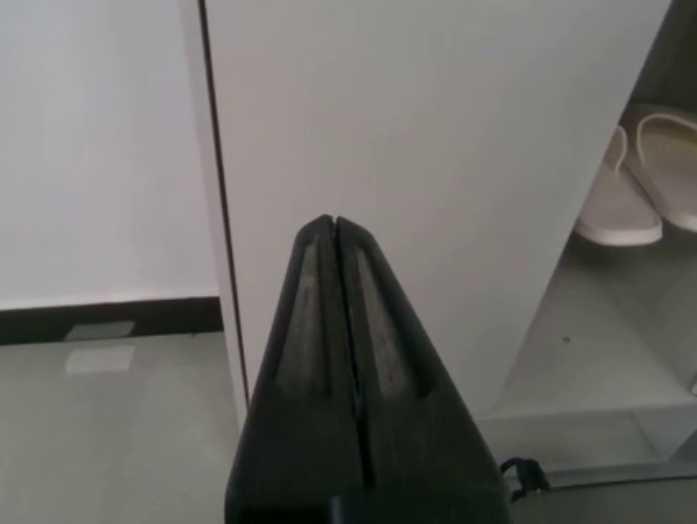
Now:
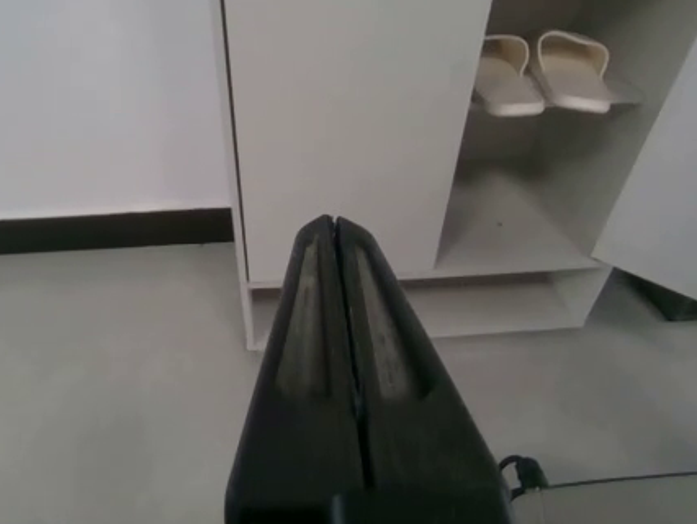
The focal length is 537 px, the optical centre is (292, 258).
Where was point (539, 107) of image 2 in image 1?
[656, 233]
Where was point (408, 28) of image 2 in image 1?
[492, 144]
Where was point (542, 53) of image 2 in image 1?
[641, 141]
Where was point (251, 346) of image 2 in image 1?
hidden
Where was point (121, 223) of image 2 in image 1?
[97, 315]
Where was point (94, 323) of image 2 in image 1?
[59, 452]
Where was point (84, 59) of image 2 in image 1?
[41, 134]
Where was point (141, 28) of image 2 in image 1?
[114, 96]
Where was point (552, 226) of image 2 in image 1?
[632, 341]
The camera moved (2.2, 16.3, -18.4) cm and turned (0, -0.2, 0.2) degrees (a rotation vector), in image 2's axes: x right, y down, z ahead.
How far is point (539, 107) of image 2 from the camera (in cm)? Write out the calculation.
In image 1: (656, 233)
Lens distortion: small
Corrected for the turn = (656, 233) rotated by (0, 0.2, -0.2) degrees = (659, 232)
Parallax in y = 232 - 107 = 125 px
Pixels from centre = 232 - 258 = -26 px
Depth = (focal length · move down - pixels from centre · move ahead) / parallax = (537 · 16.3 - (-26) · (-18.4)) / 125 = (8753.1 - 478.4) / 125 = 8274.7 / 125 = 66.2 cm
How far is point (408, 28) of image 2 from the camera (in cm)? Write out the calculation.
In image 1: (492, 144)
Lens distortion: small
Corrected for the turn = (492, 144) rotated by (0, 0.2, -0.2) degrees = (494, 143)
Parallax in y = 143 - 28 = 115 px
Pixels from centre = 143 - 258 = -115 px
Depth = (focal length · move down - pixels from centre · move ahead) / parallax = (537 · 16.3 - (-115) · (-18.4)) / 115 = (8753.1 - 2116) / 115 = 6637.1 / 115 = 57.7 cm
